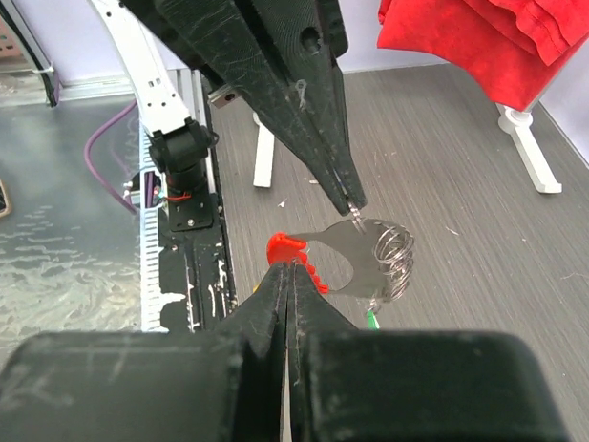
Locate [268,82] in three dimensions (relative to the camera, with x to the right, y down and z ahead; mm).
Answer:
(-10, -53, 145)

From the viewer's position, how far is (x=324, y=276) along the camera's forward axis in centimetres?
57.7

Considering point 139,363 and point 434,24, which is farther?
point 434,24

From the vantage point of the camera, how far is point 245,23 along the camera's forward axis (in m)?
0.129

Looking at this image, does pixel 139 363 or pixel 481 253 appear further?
pixel 481 253

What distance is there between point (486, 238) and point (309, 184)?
12.38 inches

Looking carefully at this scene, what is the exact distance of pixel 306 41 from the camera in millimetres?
140

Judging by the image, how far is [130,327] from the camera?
52.7cm

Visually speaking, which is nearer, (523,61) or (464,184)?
(523,61)

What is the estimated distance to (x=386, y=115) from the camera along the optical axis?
77.5 centimetres

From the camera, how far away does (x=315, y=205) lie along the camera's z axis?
0.650m

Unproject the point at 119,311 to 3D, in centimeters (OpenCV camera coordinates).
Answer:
(-25.3, 13.1, 53.8)

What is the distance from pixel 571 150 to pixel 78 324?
0.935 m

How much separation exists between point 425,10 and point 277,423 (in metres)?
0.683

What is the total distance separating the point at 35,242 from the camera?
588 millimetres

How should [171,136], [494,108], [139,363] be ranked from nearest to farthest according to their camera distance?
[139,363] → [171,136] → [494,108]

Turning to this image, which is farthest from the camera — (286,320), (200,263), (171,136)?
(200,263)

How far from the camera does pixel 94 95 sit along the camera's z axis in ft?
2.510

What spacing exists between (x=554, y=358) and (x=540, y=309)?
72mm

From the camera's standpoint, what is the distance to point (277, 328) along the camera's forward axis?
8.3 centimetres

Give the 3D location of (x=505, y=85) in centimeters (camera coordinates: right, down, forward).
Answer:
(33.7, -21.6, 59.6)

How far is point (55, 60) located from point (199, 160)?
16.84 inches

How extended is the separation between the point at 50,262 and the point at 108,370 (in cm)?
65.1
